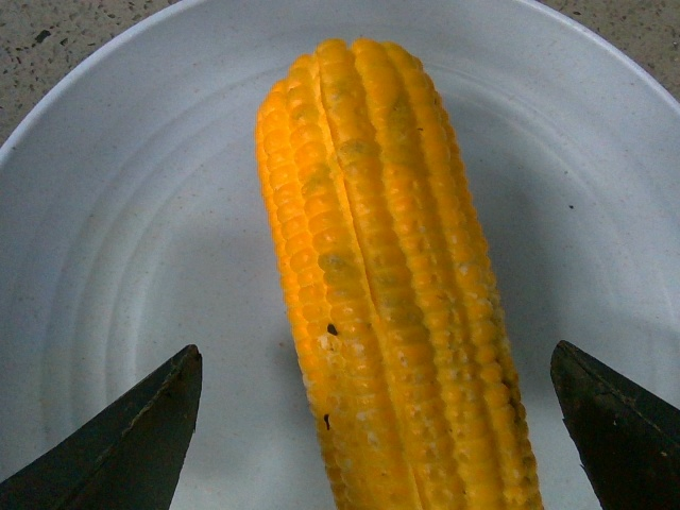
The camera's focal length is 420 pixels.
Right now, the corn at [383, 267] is 1.0 in from the gripper tips.
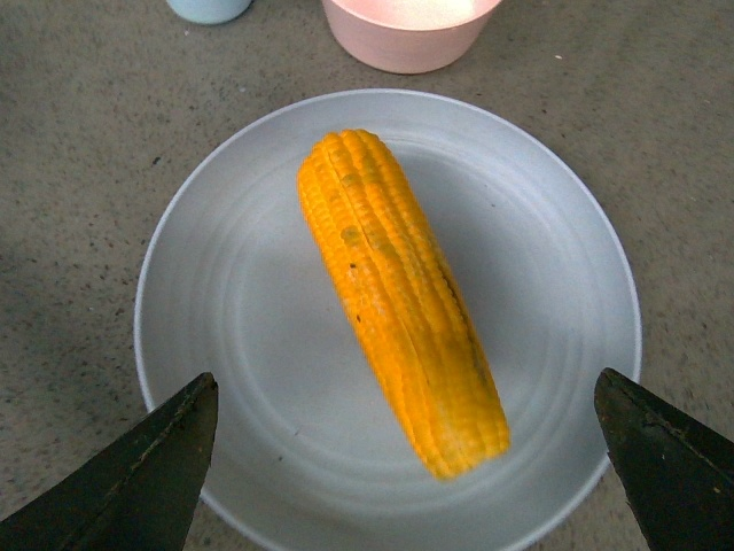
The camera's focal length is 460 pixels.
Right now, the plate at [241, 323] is 5.3 in from the gripper tips.
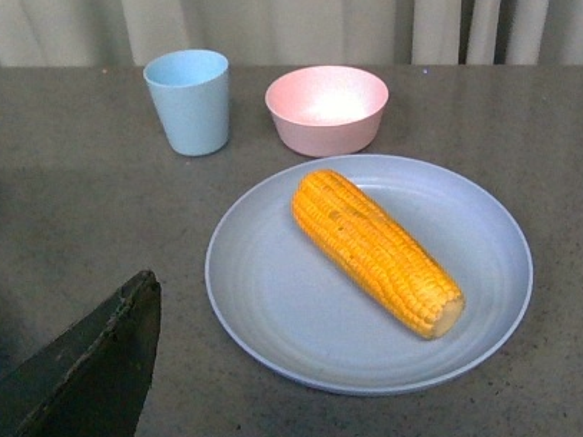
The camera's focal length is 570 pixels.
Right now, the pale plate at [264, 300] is 12.0 in from the gripper tips.
